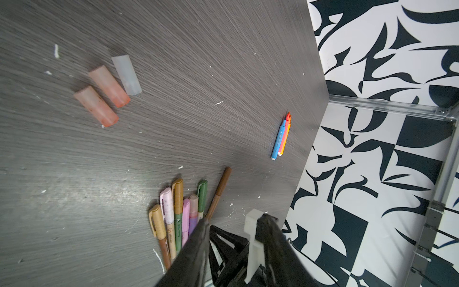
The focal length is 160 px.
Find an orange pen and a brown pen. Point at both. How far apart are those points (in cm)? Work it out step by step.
Orange pen: pixel (289, 116), depth ≈ 49.2 cm
Brown pen: pixel (155, 214), depth ≈ 23.3 cm
Offset in the image plane ≈ 33.0 cm
Depth offset = 49.2 - 23.3 = 25.9 cm
Straight-line distance = √(offset in the image plane² + depth offset²) = √(33.0² + 25.9²) = 42.0 cm
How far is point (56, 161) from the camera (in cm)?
15.1
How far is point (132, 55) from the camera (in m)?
0.17
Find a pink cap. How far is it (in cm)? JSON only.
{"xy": [90, 99], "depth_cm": 14.7}
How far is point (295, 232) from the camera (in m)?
0.81
